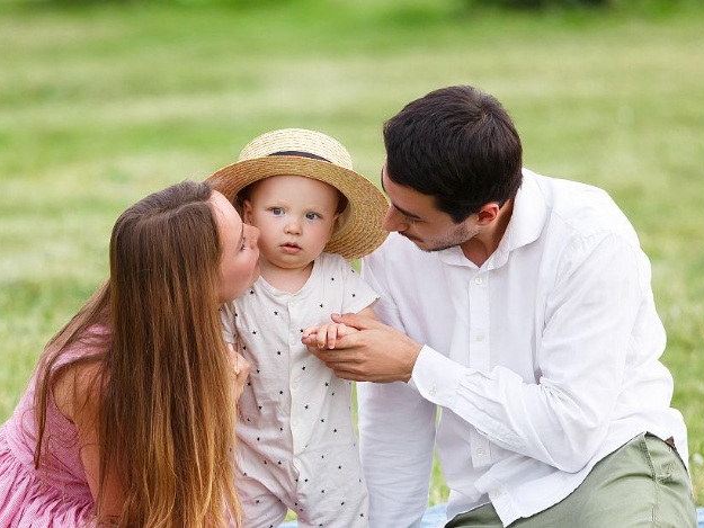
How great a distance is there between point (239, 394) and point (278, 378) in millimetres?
363

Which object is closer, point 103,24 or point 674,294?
point 674,294

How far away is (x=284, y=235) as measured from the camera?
671 cm

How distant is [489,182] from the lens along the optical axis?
258 inches

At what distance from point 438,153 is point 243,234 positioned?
0.58m

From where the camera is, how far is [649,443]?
6834 mm

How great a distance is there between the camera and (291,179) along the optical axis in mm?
6781

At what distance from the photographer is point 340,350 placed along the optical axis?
22.2 feet

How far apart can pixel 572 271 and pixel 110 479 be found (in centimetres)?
139

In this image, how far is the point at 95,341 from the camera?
643 cm

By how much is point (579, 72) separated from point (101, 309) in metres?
26.7

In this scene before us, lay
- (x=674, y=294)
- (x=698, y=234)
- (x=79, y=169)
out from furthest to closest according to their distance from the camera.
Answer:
(x=79, y=169) > (x=698, y=234) > (x=674, y=294)

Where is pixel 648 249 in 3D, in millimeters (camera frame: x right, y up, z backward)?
(2157, 107, -17333)

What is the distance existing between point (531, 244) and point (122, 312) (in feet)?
4.23

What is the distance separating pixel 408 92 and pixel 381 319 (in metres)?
23.2

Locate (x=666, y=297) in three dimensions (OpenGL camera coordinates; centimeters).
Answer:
(198, -21, -1499)

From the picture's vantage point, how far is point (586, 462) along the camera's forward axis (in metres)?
6.73

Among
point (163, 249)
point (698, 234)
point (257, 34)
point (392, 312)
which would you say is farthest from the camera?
point (257, 34)

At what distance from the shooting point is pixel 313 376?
7066 mm

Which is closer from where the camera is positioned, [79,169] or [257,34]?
[79,169]

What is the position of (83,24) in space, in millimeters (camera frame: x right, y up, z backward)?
(-5263, 4710, -46706)

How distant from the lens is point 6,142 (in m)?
25.8

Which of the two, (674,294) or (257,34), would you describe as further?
(257,34)
